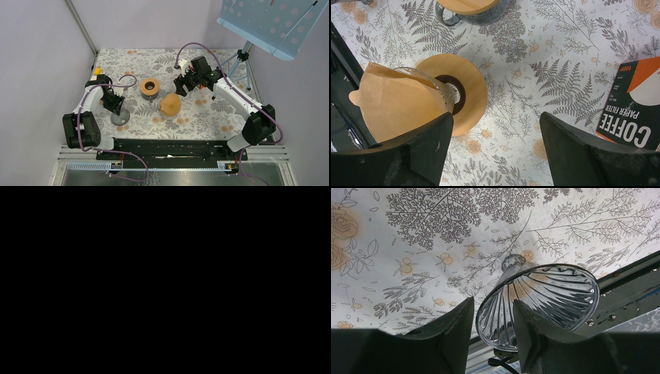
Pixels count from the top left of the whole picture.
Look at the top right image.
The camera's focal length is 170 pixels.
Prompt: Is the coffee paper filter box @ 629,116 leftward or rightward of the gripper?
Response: right

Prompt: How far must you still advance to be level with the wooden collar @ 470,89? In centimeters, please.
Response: about 7.6 centimeters

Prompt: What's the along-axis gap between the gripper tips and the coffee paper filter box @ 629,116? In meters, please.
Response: about 0.046 meters

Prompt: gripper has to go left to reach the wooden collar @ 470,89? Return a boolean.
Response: true

